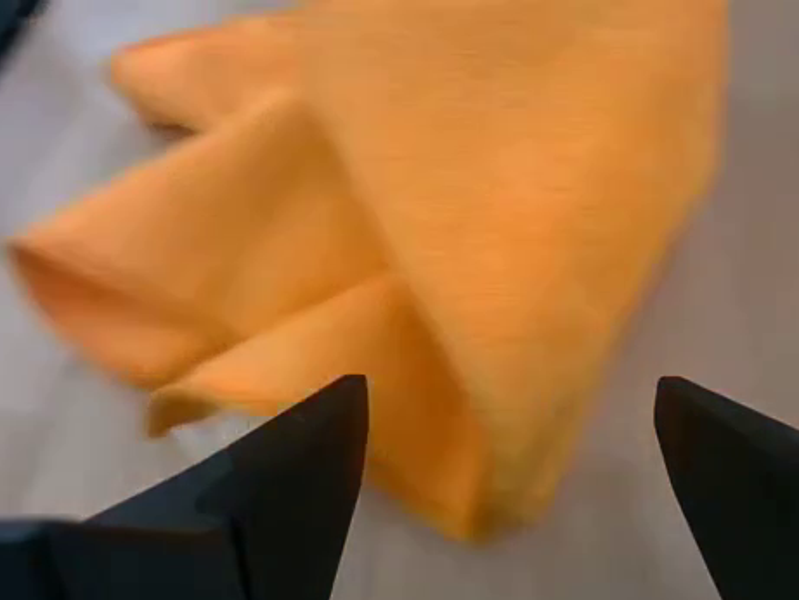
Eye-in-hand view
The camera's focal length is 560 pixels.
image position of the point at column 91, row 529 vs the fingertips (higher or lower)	Lower
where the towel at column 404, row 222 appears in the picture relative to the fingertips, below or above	Above
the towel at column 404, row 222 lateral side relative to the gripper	Left
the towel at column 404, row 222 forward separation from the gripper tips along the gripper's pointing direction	0.019m
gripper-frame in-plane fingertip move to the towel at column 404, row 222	Left: 0.025m, up: 0.033m
